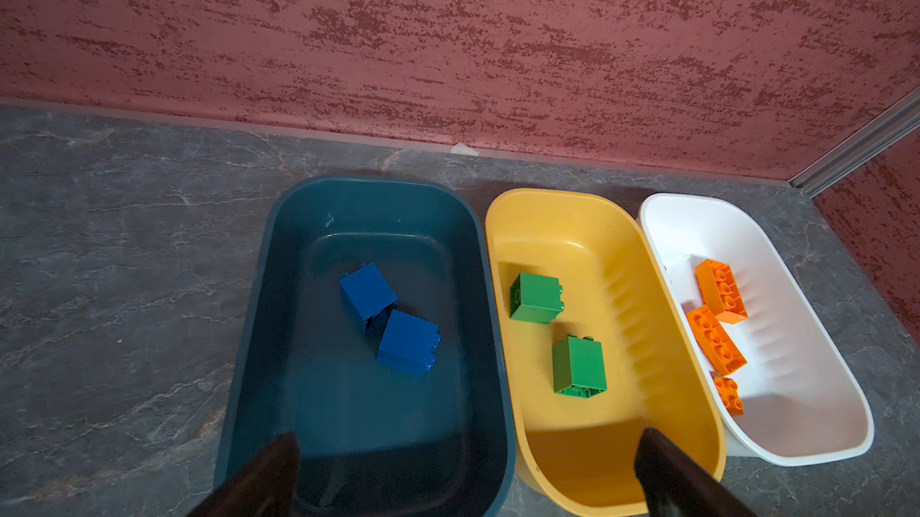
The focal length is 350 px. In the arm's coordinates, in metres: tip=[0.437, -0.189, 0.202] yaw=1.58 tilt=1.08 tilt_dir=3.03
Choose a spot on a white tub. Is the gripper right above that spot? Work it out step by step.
White tub: at (708, 229)
Going straight down, the gripper lands at: (404, 485)
Offset right in the image ≈ 0.339 m
Offset up in the image ≈ 0.245 m
Image right, in the arm's axes = (cos(yaw), sin(yaw)) = (cos(1.58), sin(1.58)) = (-0.009, 1.000)
Image up, in the arm's axes = (-sin(yaw), cos(yaw)) = (-1.000, -0.009)
Move = offset right × image right + offset up × image up = 0.339 × (-0.009, 1.000) + 0.245 × (-1.000, -0.009) = (-0.248, 0.337) m
Goal = tip + move = (0.437, -0.189) + (-0.248, 0.337) = (0.189, 0.148) m
Length of the move = √((-0.248)² + 0.337²) = 0.418 m
Lined up (within 0.02 m)? 0.418 ≥ 0.02, so no
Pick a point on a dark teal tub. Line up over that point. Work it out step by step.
Dark teal tub: at (363, 189)
Going straight down, the gripper lands at: (404, 485)
Offset right in the image ≈ -0.059 m
Offset up in the image ≈ 0.200 m
Image right, in the arm's axes = (cos(yaw), sin(yaw)) = (cos(1.58), sin(1.58)) = (-0.009, 1.000)
Image up, in the arm's axes = (-sin(yaw), cos(yaw)) = (-1.000, -0.009)
Move = offset right × image right + offset up × image up = -0.059 × (-0.009, 1.000) + 0.200 × (-1.000, -0.009) = (-0.199, -0.061) m
Goal = tip + move = (0.437, -0.189) + (-0.199, -0.061) = (0.238, -0.250) m
Length of the move = √((-0.199)² + (-0.061)²) = 0.208 m
Already lined up (within 0.02 m)? 0.208 ≥ 0.02, so no
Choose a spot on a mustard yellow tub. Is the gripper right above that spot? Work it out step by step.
Mustard yellow tub: at (564, 197)
Going straight down, the gripper lands at: (404, 485)
Offset right in the image ≈ 0.131 m
Offset up in the image ≈ 0.225 m
Image right, in the arm's axes = (cos(yaw), sin(yaw)) = (cos(1.58), sin(1.58)) = (-0.009, 1.000)
Image up, in the arm's axes = (-sin(yaw), cos(yaw)) = (-1.000, -0.009)
Move = offset right × image right + offset up × image up = 0.131 × (-0.009, 1.000) + 0.225 × (-1.000, -0.009) = (-0.226, 0.129) m
Goal = tip + move = (0.437, -0.189) + (-0.226, 0.129) = (0.211, -0.060) m
Length of the move = √((-0.226)² + 0.129²) = 0.260 m
Lined up (within 0.02 m)? 0.260 ≥ 0.02, so no
